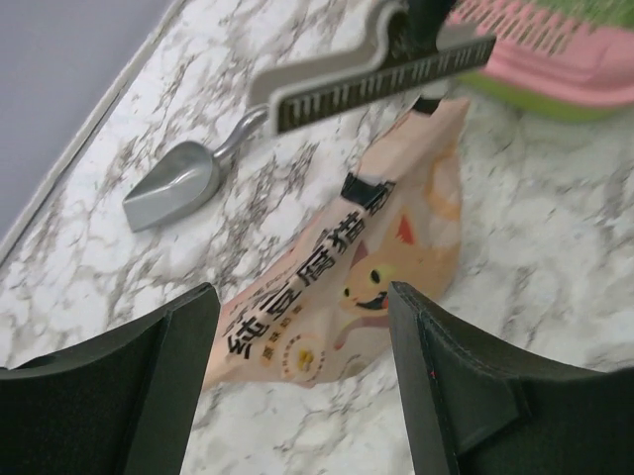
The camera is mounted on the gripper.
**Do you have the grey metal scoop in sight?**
yes

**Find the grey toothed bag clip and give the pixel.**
(381,79)

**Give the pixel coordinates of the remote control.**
This image doesn't seem to have a remote control in it.

